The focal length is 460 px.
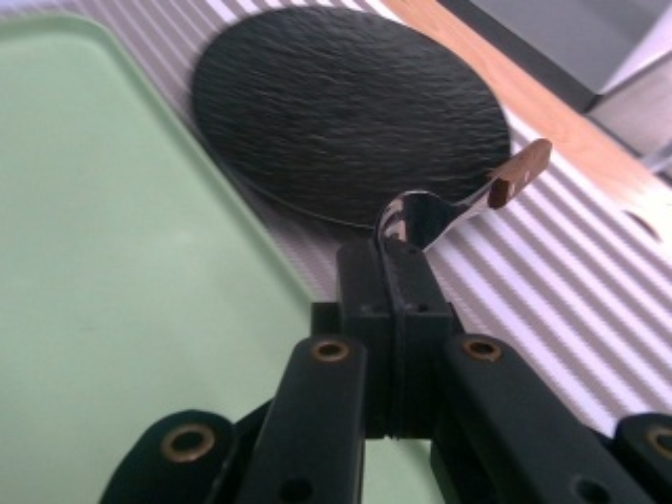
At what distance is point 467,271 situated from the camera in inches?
10.11

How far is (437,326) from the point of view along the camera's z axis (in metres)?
0.084

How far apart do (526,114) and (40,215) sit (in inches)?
13.43

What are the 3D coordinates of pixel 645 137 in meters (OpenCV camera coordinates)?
(0.981, -0.363, 1.437)

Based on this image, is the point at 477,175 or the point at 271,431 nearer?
the point at 271,431

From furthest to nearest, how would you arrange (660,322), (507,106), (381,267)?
(507,106)
(660,322)
(381,267)

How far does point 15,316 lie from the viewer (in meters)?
0.195

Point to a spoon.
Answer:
[458,206]

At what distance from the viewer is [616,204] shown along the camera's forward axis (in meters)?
0.324

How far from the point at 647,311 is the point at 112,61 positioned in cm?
36.3

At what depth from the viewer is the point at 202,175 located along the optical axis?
0.250 m

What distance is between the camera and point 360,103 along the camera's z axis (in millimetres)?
303

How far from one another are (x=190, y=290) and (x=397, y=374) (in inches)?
6.12

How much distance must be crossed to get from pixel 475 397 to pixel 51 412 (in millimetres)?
179

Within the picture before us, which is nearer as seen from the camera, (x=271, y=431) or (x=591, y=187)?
(x=271, y=431)

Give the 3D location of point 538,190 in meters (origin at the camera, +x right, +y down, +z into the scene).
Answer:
(0.136, -0.042, 0.307)

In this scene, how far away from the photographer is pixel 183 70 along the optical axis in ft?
0.996

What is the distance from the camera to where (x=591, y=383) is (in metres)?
0.233
